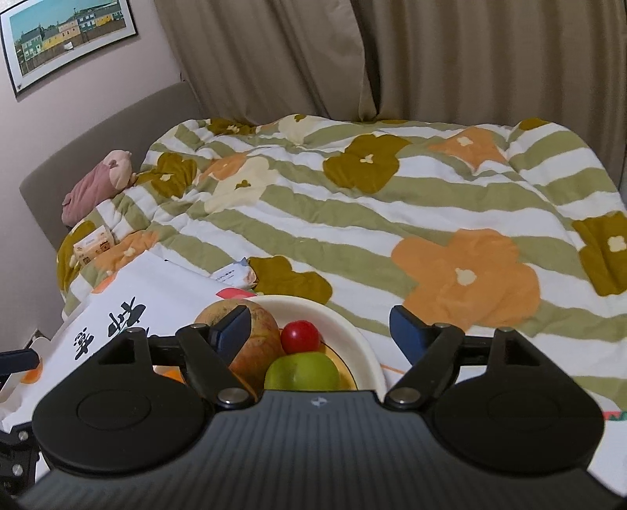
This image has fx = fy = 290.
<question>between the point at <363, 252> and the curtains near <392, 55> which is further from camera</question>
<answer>the curtains near <392, 55></answer>
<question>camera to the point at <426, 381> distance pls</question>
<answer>about 6.3 cm</answer>
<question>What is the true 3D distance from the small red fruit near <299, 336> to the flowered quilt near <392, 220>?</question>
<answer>about 45.9 cm</answer>
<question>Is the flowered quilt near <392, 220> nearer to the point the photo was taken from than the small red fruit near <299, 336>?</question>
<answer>no</answer>
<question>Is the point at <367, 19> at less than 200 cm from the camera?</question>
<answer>yes</answer>
